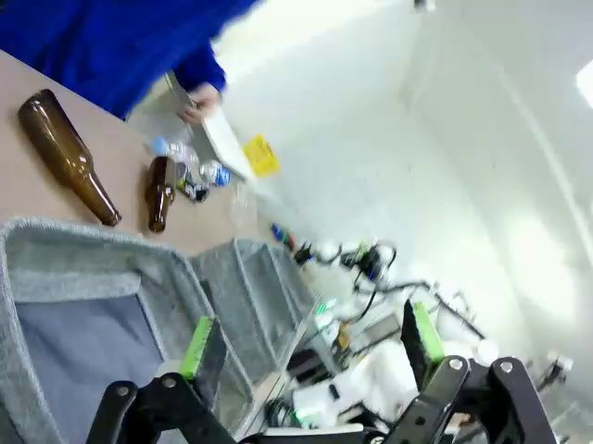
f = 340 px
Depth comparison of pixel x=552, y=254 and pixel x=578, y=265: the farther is pixel x=552, y=254.
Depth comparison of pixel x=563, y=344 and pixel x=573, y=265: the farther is pixel x=563, y=344.
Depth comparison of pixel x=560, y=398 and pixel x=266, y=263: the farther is pixel x=560, y=398.
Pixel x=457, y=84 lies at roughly 2.30 m from the camera.
